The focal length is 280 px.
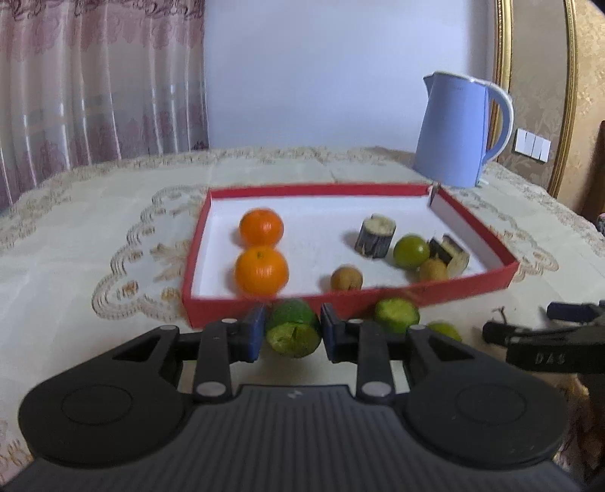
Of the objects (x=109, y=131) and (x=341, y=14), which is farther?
(x=341, y=14)

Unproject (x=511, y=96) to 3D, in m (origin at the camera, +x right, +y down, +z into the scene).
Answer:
(0.792, -0.524, 0.701)

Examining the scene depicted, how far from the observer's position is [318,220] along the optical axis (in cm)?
33.8

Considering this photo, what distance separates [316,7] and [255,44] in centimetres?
31.4

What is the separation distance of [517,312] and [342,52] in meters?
1.105

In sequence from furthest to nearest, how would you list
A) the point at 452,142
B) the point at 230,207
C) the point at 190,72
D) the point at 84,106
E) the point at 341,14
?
the point at 190,72 → the point at 341,14 → the point at 84,106 → the point at 452,142 → the point at 230,207

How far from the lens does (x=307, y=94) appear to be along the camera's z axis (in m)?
1.076

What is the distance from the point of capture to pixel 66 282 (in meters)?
0.221

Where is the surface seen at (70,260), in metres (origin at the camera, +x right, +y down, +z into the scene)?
(-0.261, 0.024, 0.250)

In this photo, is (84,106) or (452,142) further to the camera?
(84,106)

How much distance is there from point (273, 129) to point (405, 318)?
1170 mm

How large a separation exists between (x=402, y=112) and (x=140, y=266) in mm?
1113

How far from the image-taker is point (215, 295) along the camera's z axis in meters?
0.226

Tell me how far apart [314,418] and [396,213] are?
34.8 centimetres

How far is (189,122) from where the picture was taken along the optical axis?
119.9 cm

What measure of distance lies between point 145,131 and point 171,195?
0.773 metres

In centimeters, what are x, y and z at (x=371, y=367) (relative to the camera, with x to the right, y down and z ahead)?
(2.1, 3.5, 7.0)

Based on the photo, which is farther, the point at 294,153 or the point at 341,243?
the point at 294,153

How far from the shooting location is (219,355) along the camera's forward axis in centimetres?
7.6

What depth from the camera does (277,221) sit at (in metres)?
0.277

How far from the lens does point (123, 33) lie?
2.061 feet

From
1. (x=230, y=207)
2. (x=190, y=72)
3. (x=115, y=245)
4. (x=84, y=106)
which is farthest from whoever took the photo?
(x=190, y=72)

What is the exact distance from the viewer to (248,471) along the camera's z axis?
0.121ft
